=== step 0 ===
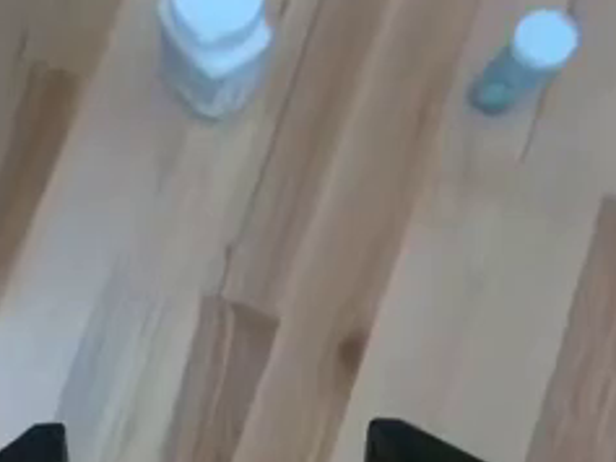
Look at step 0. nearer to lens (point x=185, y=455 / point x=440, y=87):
point x=185, y=455
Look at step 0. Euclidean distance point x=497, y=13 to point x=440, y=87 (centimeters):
5.1
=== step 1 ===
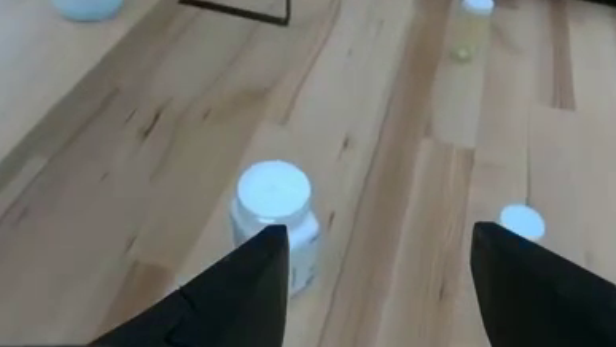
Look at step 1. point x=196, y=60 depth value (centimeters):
47.4
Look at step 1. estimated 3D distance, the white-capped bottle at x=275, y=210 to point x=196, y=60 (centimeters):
25.5
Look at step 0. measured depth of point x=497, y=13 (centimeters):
47.3
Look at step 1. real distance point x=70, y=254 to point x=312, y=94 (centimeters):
22.8
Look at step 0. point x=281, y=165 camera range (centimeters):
43.3
